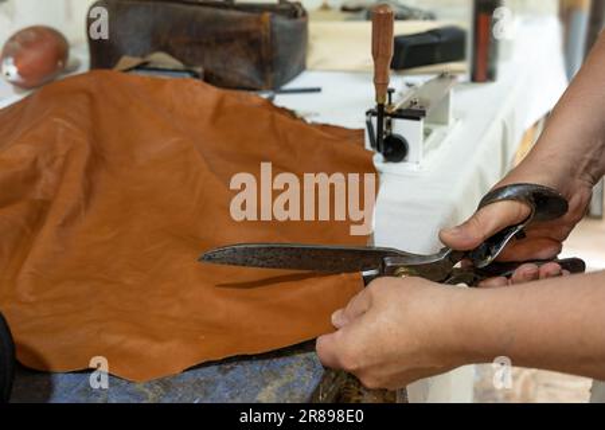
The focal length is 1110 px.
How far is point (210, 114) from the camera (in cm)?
112.8
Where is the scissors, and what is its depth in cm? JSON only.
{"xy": [405, 260], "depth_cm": 83.6}
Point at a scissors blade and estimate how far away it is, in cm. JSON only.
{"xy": [300, 257], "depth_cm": 83.3}
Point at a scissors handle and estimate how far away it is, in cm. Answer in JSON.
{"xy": [539, 212], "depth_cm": 90.0}
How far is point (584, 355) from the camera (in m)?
0.71
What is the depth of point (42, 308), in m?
0.84
